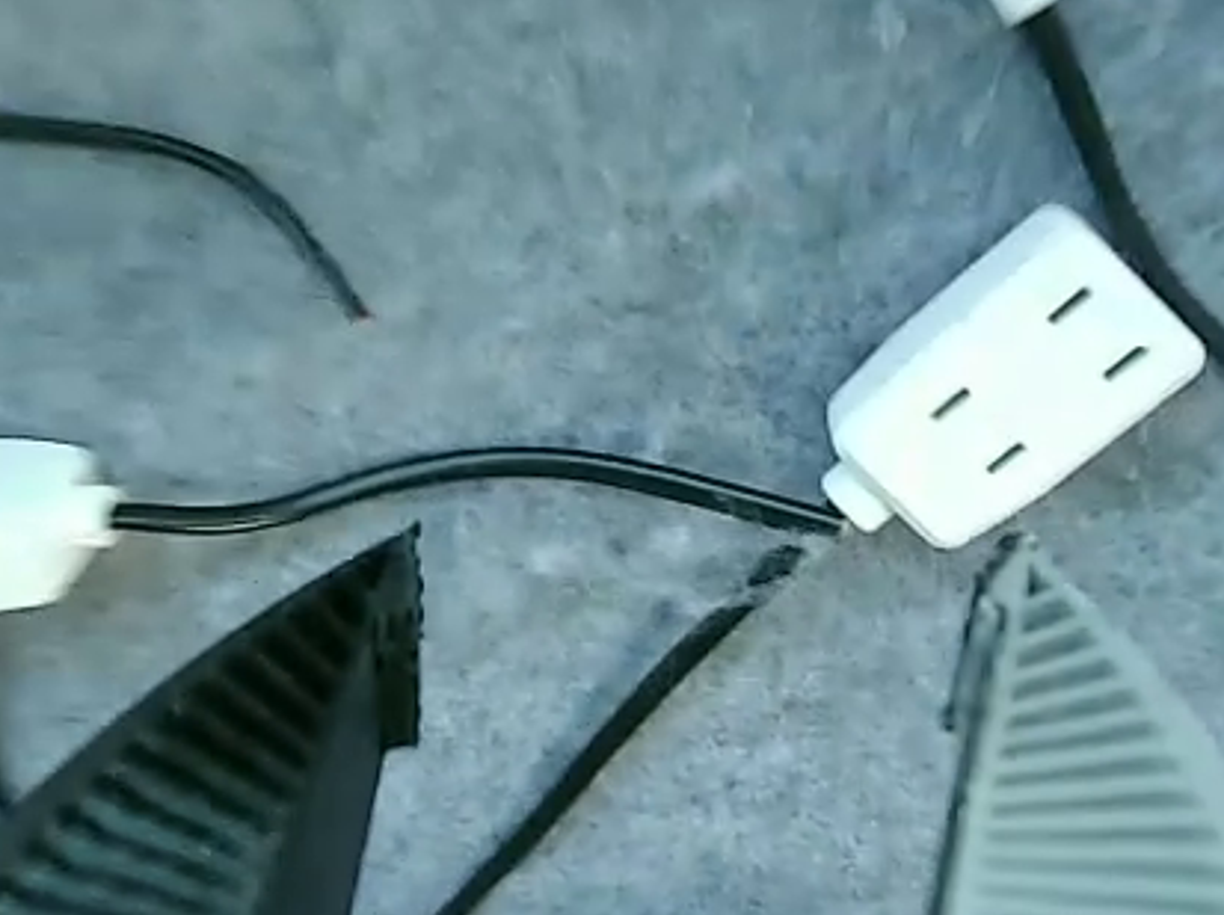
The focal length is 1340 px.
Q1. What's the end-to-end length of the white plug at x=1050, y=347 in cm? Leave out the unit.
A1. 5.8

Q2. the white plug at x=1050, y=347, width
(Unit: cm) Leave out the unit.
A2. 3.4

